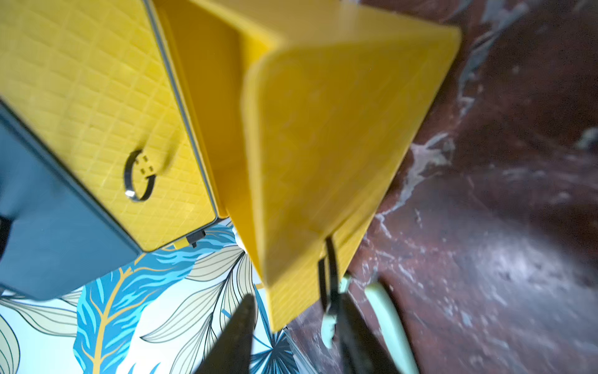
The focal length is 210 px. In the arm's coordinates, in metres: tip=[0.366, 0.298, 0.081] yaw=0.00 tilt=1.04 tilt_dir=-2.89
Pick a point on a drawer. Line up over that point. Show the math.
Drawer: at (86, 87)
Spot straight below the gripper: (331, 279)
Error right in the picture ≈ -0.116 m
Error up in the picture ≈ 0.067 m
Picture right, in the arm's axes = (cos(yaw), sin(yaw)) = (cos(0.00), sin(0.00)) = (1.000, 0.000)
Picture up, in the arm's axes = (-sin(yaw), cos(yaw)) = (0.000, 1.000)
Move = error right · picture right + error up · picture up = -0.116 · (1.000, 0.000) + 0.067 · (0.000, 1.000) = (-0.116, 0.067) m
Goal = tip + move = (0.366, 0.298) + (-0.116, 0.067) = (0.250, 0.365) m
Distance to move = √((-0.116)² + 0.067²) = 0.134 m
Lined up before moving (within 0.02 m)? 0.134 ≥ 0.02, so no
